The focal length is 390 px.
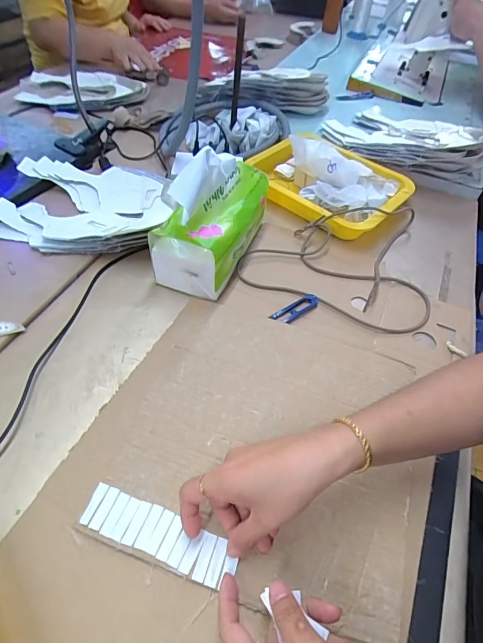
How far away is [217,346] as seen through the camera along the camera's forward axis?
0.465 meters

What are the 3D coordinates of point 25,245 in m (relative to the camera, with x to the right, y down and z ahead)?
(-0.308, -0.108, 0.553)

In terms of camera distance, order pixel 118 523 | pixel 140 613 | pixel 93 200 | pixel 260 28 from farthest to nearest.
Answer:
pixel 260 28, pixel 93 200, pixel 118 523, pixel 140 613

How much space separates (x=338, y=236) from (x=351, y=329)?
0.184 metres

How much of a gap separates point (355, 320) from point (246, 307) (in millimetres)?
145

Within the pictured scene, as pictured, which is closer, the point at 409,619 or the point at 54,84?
the point at 409,619

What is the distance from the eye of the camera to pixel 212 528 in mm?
346

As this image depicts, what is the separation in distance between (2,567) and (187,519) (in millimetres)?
157

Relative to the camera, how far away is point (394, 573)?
1.071ft

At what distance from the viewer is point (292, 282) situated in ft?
1.795

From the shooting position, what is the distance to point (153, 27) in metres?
1.192

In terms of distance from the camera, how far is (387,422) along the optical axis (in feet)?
1.016

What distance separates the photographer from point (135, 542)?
13.07 inches

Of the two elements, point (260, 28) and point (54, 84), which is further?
point (260, 28)

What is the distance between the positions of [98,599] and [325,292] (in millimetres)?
419

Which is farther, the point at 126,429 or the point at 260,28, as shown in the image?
the point at 260,28

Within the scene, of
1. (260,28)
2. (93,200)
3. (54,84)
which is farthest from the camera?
(260,28)

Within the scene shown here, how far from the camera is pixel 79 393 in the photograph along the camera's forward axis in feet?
1.386

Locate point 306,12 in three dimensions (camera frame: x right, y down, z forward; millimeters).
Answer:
(235, -1117, 1398)

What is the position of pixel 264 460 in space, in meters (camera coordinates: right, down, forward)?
(0.018, 0.108, 0.301)

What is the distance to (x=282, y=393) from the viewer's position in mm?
429

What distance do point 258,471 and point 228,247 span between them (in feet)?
0.909

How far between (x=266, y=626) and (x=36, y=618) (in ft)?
0.581
